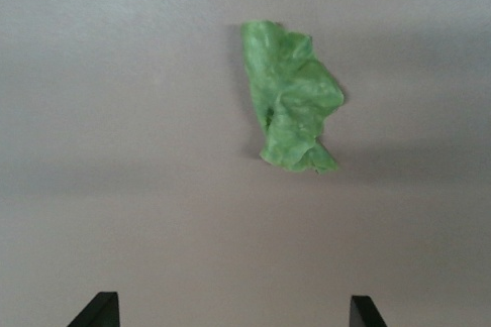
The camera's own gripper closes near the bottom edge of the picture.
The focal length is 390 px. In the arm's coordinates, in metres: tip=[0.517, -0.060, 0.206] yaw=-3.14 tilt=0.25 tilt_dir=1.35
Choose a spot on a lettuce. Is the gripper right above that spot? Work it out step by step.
Lettuce: at (291, 102)
Where the gripper would land: (260, 160)
Error right in the picture: about 0.027 m
Error up in the picture: about 0.057 m
Picture right, in the arm's axes = (cos(yaw), sin(yaw)) = (cos(-3.14), sin(-3.14)) = (-1.000, -0.002)
Picture up, in the arm's axes = (-sin(yaw), cos(yaw)) = (0.002, -1.000)
Move = error right * picture right + error up * picture up = 0.027 * (-1.000, -0.002) + 0.057 * (0.002, -1.000) = (-0.027, -0.057) m
New position = tip + move = (0.517, -0.060) + (-0.027, -0.057) = (0.490, -0.117) m
Distance to move = sqrt((-0.027)^2 + (-0.057)^2) = 0.063 m
Lined up (within 0.02 m)? 0.063 >= 0.02, so no
